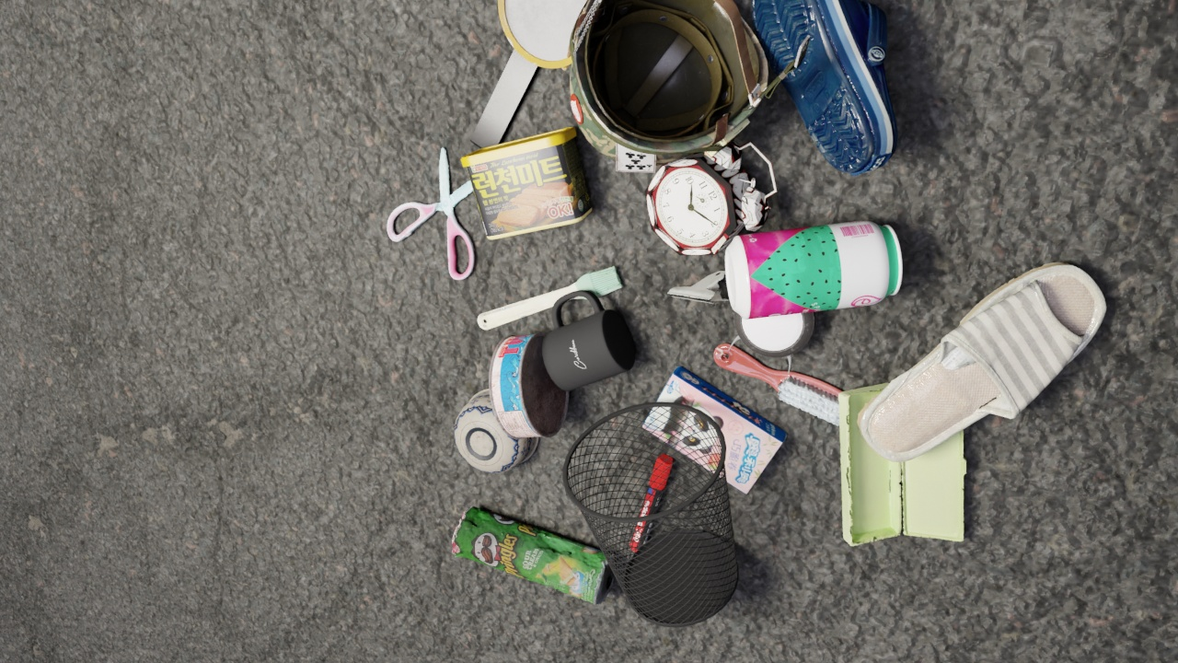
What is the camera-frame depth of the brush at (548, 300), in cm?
107.4
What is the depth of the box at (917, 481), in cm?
94.9
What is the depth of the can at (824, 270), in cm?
87.8
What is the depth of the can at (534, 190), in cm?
99.4
